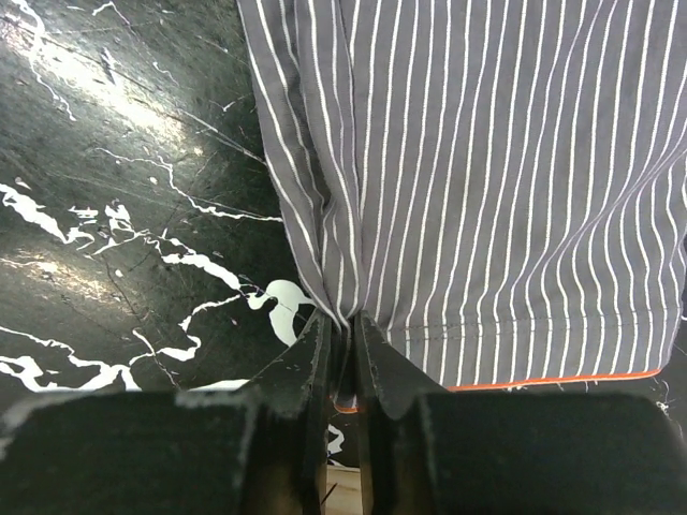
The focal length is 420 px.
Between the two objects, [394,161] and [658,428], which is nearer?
[658,428]

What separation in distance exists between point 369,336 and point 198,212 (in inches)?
2.63

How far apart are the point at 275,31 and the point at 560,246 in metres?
0.12

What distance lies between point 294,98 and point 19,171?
0.08 metres

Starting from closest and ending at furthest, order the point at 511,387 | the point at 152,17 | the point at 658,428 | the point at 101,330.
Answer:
the point at 658,428
the point at 152,17
the point at 101,330
the point at 511,387

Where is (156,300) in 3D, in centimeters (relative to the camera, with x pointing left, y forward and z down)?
(6.3, 13.7, 1.3)

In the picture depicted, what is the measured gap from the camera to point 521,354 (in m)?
0.15

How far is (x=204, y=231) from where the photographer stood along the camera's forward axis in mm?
134

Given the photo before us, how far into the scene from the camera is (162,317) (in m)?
0.14

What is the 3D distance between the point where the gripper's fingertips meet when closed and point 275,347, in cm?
2.7

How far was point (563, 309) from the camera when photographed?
0.16m

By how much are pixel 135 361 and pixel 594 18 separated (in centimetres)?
18.6

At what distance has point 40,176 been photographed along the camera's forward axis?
0.12 meters

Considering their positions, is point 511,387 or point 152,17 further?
point 511,387

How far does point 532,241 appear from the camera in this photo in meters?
0.15

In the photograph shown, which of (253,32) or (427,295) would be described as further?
(427,295)

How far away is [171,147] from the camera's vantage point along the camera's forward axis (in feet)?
0.41

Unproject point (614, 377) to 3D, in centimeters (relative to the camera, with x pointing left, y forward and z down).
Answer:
(-10.4, 16.2, 4.5)

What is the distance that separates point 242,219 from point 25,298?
0.07 meters

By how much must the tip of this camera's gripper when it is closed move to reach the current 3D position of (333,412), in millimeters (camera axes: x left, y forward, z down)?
(4, 17, 40)

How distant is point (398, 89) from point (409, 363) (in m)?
0.08

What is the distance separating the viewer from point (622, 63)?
0.14 meters

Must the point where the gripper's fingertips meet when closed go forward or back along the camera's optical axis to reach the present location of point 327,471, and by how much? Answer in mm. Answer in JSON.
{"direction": "forward", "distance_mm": 22}

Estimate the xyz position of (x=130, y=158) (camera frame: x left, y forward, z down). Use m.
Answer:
(0.064, 0.123, -0.031)

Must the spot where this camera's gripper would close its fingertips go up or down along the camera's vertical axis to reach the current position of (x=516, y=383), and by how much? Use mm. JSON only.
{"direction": "down", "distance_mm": 26}

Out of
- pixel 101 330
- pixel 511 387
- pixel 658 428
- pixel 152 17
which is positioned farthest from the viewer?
pixel 511 387

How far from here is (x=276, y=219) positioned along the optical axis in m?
0.14
